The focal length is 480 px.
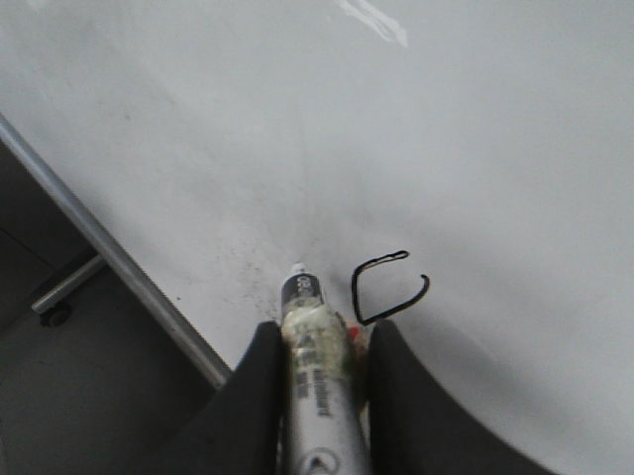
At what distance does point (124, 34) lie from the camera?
302 mm

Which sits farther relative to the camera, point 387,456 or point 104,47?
point 104,47

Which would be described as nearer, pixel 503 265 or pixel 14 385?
pixel 503 265

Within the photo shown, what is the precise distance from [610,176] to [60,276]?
4.469 feet

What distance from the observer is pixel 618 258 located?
0.550 feet

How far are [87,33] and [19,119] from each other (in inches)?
5.28

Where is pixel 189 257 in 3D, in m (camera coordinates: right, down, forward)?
(-0.083, 0.019, 0.308)

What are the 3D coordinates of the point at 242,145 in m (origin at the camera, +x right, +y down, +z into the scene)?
(-0.042, -0.044, 0.260)

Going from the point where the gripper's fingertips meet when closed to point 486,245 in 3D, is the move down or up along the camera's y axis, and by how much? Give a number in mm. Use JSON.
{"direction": "up", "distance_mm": 24}

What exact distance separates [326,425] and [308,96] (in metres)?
0.176

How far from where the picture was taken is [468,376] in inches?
8.28

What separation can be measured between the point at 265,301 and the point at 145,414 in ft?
3.579

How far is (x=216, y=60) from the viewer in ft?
0.849

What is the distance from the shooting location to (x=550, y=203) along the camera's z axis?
0.580 ft

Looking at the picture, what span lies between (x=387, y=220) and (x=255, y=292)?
10.0cm

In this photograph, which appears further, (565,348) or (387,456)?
(565,348)

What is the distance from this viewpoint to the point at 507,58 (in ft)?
0.573

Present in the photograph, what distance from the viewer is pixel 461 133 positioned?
0.190 m

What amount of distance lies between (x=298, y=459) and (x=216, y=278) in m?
0.229

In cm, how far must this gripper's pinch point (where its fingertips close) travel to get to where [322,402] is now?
3.3

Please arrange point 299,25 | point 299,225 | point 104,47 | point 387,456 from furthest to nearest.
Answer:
point 104,47 → point 299,225 → point 299,25 → point 387,456

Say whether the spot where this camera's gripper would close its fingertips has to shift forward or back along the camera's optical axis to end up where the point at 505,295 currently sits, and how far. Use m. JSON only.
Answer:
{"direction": "forward", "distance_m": 0.076}

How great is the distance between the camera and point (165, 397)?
1.214m

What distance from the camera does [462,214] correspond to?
0.196 meters

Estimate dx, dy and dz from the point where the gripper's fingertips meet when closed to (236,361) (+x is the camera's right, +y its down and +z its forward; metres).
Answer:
(-0.053, 0.051, 0.184)

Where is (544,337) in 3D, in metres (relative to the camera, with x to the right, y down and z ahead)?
(0.086, 0.043, 0.187)

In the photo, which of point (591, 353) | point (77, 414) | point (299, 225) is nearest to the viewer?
point (591, 353)
